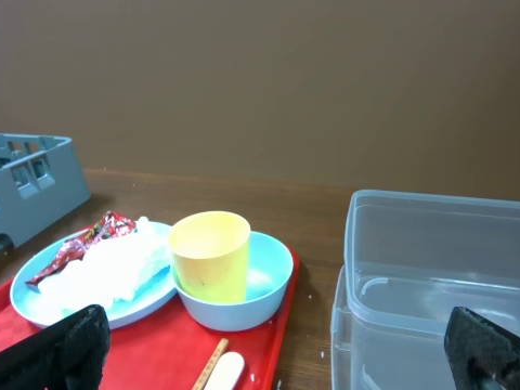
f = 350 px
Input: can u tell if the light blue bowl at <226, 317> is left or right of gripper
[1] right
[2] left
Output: [2] left
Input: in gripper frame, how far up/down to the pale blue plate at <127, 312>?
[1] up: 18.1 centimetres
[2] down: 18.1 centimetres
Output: [2] down: 18.1 centimetres
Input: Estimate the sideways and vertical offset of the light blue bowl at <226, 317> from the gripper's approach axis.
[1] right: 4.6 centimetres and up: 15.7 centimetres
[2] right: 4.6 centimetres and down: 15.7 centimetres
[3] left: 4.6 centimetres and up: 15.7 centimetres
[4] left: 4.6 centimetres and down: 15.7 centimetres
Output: [4] left: 4.6 centimetres and down: 15.7 centimetres
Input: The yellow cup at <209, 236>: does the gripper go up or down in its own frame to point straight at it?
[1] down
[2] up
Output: [1] down
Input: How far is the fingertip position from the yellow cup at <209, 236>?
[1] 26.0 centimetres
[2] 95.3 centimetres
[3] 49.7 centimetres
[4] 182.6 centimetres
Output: [1] 26.0 centimetres
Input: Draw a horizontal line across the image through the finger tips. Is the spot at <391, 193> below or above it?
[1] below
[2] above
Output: [2] above
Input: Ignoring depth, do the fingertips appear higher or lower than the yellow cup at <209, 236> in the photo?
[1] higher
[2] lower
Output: [2] lower
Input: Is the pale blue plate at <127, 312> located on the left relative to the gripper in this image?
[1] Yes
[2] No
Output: [1] Yes
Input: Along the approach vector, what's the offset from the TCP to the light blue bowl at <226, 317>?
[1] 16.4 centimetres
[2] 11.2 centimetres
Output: [1] 16.4 centimetres
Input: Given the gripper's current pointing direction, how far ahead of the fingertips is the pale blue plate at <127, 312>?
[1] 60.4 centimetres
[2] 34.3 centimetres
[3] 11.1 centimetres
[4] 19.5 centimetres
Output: [4] 19.5 centimetres
